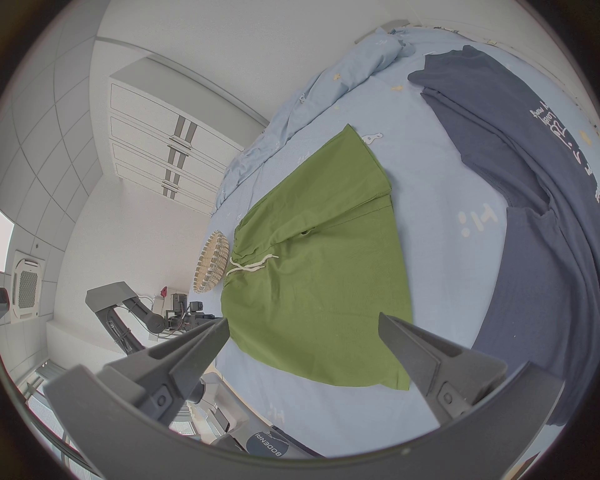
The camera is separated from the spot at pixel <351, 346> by 18.2 centimeters.
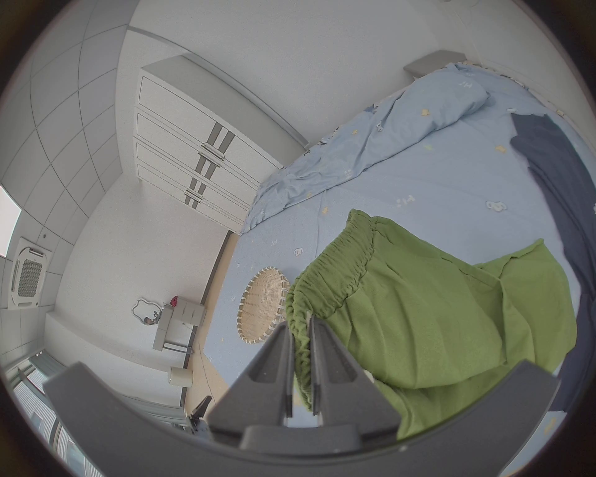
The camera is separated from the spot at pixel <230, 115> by 100.5 centimeters.
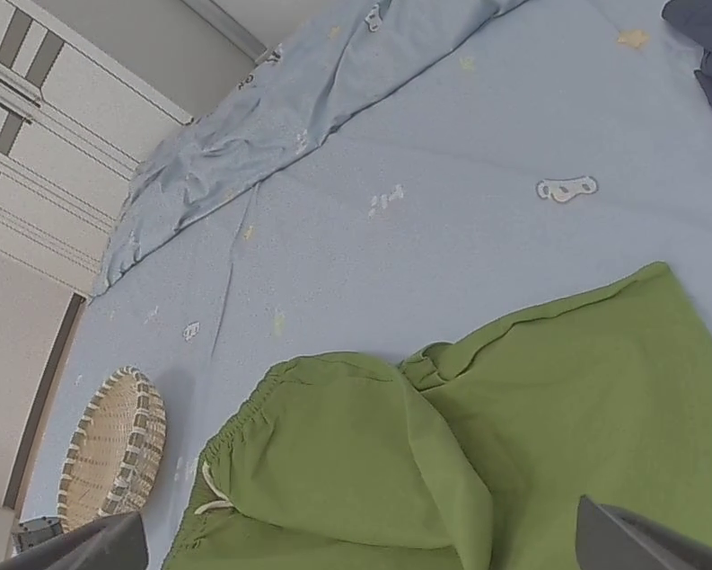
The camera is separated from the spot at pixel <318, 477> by 36.3 centimeters.
